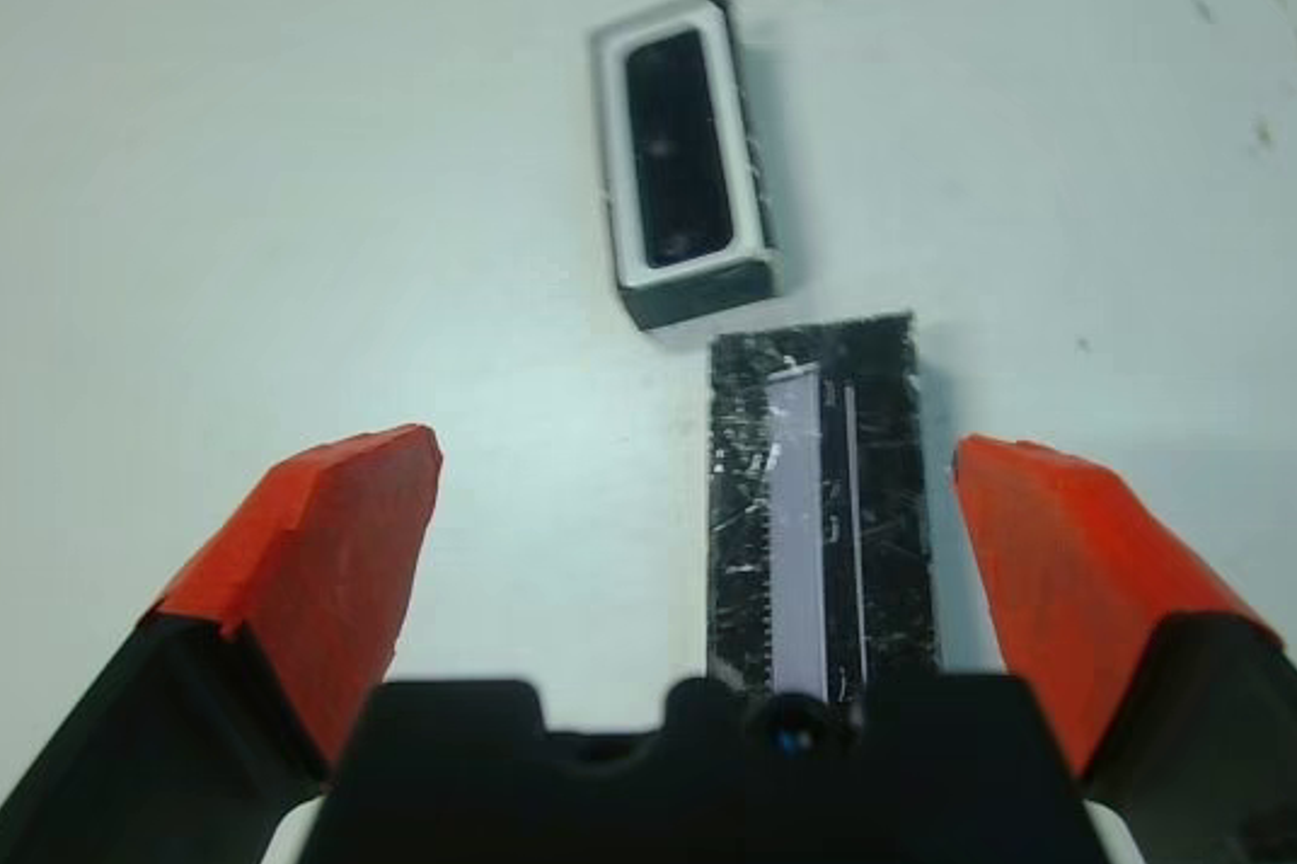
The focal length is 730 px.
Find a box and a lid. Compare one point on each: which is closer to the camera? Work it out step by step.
Box: pixel (678, 151), depth ≈ 21.9 cm
Lid: pixel (816, 504), depth ≈ 18.1 cm
Comparison: 18.1 < 21.9
Closer to the camera: lid
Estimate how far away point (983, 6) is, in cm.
22.7
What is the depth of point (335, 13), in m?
0.328
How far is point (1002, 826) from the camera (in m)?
0.049
